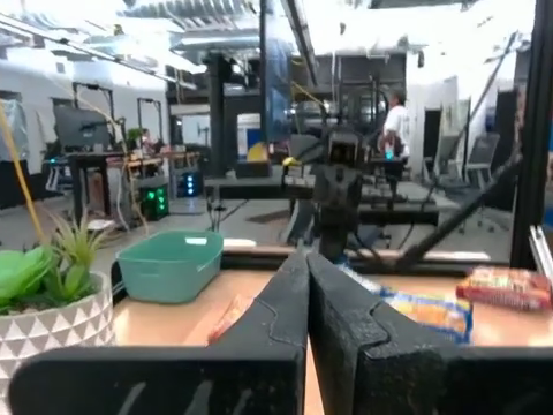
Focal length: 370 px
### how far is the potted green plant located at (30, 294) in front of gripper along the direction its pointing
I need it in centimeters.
about 19.0 cm

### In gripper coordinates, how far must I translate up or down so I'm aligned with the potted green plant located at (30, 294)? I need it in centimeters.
12.9 cm down

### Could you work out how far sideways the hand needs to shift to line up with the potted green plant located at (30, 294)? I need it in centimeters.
22.8 cm left

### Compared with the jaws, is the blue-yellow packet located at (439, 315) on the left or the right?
right

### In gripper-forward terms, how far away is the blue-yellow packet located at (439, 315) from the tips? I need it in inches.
about 12.3 in

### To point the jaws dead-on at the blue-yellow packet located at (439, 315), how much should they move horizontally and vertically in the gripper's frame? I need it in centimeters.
20.6 cm right, then 23.7 cm down

